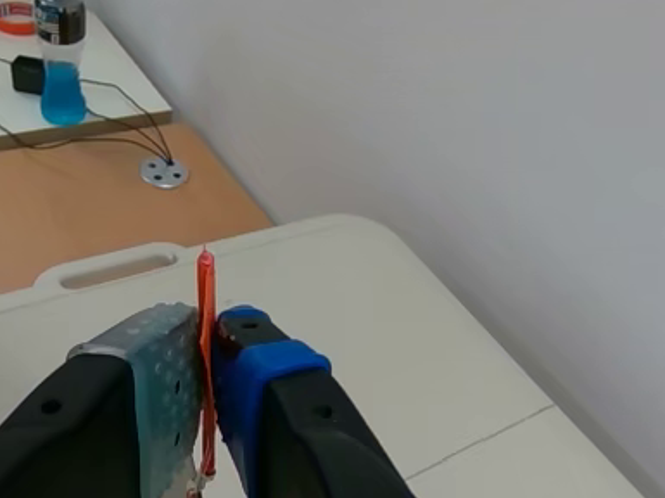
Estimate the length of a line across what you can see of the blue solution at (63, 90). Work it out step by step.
True size ≈ 9.3 cm
Edges: (63, 63), (63, 125)
Size in the image = 125 - 63 = 62 px
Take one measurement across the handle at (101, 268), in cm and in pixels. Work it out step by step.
True size ≈ 13.7 cm
Edges: (35, 285), (186, 248)
Size in the image = √((186 - 35)² + (285 - 248)²) = 155 px
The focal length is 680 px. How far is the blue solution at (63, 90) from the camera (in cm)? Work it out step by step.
Distance = focal length · true size / size in the image = 680 · 9.3 / 62 = 102.0 cm
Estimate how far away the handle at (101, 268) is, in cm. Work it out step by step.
Distance = focal length · true size / size in the image = 680 · 13.7 / 155 = 60.1 cm
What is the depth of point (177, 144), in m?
1.091
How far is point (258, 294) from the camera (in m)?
0.604
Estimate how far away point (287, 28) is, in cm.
84.9
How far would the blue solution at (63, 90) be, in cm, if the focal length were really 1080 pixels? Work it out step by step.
Distance = focal length · true size / size in the image = 1080 · 9.3 / 62 = 162.0 cm
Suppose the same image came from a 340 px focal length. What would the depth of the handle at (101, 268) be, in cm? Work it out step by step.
Distance = focal length · true size / size in the image = 340 · 13.7 / 155 = 30.1 cm
